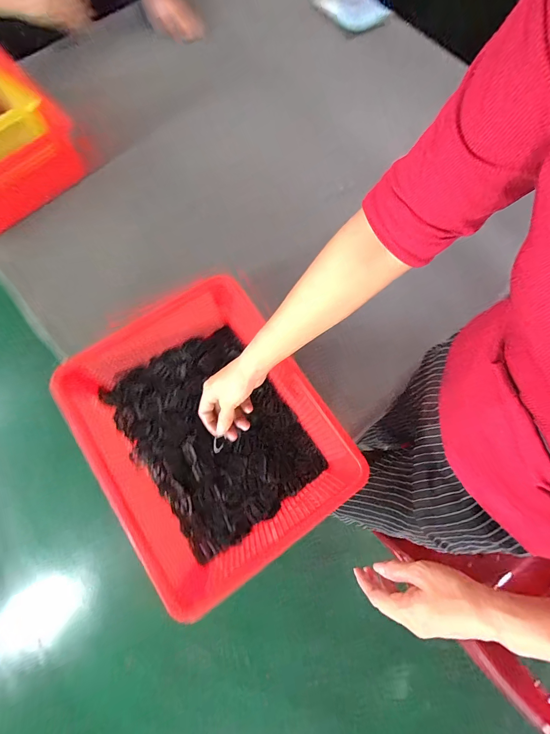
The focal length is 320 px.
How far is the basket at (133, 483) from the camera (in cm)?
49.4
